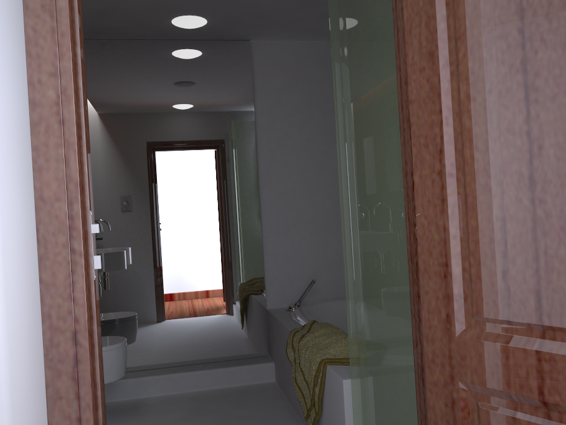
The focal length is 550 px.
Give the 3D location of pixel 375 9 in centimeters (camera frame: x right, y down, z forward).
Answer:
(29, -64, 172)

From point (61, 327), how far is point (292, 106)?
306 centimetres

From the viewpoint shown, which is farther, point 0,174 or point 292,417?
point 292,417

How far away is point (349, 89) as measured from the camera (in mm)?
2016

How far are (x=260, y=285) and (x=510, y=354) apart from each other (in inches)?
113

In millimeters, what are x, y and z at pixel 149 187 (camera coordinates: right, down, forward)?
(-885, -167, 3682)

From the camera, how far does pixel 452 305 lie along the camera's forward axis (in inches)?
43.7

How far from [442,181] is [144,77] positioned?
2976mm

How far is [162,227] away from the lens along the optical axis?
369cm

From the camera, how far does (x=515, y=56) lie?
3.22 feet

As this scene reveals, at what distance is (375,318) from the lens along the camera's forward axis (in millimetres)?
1885

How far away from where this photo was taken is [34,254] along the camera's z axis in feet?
3.55

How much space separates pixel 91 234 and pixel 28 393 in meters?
0.33

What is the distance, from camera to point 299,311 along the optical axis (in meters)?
3.48

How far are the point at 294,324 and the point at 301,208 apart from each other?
0.96m

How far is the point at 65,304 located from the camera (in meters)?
1.04

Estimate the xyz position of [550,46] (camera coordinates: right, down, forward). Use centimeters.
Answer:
(45, -28, 93)

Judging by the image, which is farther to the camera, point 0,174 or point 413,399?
point 413,399

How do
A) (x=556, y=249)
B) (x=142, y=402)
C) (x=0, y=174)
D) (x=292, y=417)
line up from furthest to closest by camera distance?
(x=142, y=402) → (x=292, y=417) → (x=0, y=174) → (x=556, y=249)

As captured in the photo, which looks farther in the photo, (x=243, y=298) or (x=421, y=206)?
(x=243, y=298)

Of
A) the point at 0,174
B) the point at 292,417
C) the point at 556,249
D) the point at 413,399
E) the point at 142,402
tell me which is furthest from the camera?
the point at 142,402

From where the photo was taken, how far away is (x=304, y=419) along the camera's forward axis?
111 inches

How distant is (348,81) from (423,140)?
937 mm
